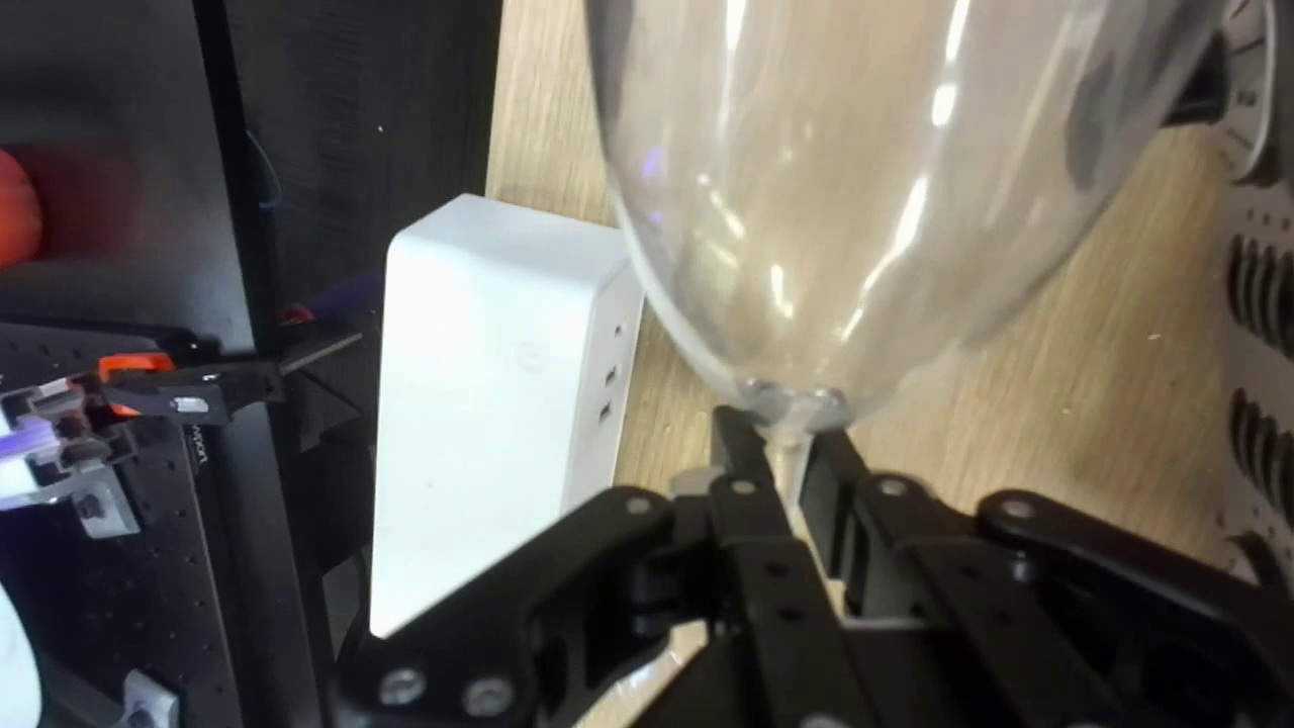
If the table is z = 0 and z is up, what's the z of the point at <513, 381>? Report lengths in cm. 5.1cm
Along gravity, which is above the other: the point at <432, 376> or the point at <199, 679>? the point at <432, 376>
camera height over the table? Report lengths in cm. 26.3cm
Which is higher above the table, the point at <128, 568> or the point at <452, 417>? the point at <452, 417>
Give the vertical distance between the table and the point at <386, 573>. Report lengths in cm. 4.5cm
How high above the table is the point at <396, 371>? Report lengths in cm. 4.9cm
